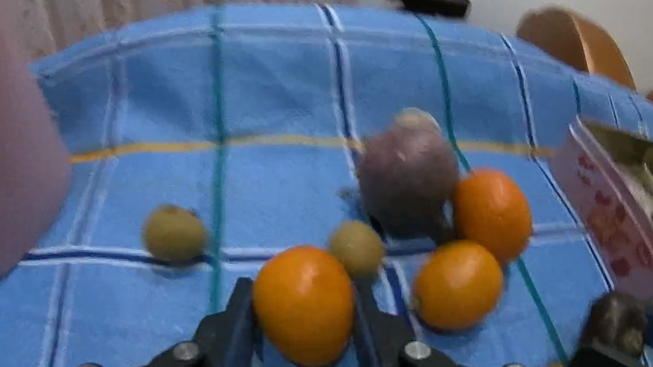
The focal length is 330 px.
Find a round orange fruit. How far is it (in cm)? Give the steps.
Position in the image: (303, 292)
Opposite edges: (262, 330), (351, 285)
Size in pixels = √((351 − 262)² + (330 − 285)²) = 100 px
Actual size ≈ 3.2 cm
Depth = focal length × actual size ÷ size in pixels = 330 × 3.2 ÷ 100 = 10.6 cm
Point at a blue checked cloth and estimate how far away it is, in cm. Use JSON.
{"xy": [306, 80], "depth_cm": 20.3}
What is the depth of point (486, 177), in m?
0.14
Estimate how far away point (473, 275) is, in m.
0.12
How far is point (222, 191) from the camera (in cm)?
17.0
